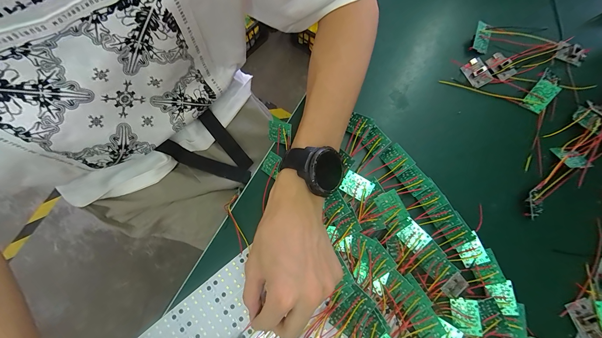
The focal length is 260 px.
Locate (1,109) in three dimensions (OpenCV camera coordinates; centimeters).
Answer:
(-26.1, -5.2, 22.4)

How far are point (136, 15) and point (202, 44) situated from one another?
7.9 cm

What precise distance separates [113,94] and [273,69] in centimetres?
94.3

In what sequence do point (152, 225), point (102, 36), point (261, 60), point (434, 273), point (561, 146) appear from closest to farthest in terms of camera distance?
point (102, 36)
point (434, 273)
point (561, 146)
point (152, 225)
point (261, 60)

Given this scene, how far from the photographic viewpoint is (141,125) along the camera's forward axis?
33.0cm

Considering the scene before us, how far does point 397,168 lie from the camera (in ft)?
0.998

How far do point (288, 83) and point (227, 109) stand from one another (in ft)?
2.482

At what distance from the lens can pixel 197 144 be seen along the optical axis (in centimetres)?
41.0

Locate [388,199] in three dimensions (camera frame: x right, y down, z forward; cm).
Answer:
(9.7, 3.4, 28.3)

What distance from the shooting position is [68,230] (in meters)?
0.994

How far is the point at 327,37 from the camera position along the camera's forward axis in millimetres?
269

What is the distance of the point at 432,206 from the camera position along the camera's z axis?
0.971 feet

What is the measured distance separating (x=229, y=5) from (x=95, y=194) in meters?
0.348

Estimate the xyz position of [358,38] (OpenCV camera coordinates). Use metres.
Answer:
(0.060, -0.137, 0.268)

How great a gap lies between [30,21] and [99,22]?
4.6 cm

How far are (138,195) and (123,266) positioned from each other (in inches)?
30.80

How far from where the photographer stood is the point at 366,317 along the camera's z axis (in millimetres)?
257

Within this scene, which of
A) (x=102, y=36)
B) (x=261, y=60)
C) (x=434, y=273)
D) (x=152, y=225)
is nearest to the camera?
(x=102, y=36)

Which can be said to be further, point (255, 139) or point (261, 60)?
point (261, 60)

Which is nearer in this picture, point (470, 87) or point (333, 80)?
point (333, 80)

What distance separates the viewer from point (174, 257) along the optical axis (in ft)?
3.212

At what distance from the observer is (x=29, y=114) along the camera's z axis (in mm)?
240
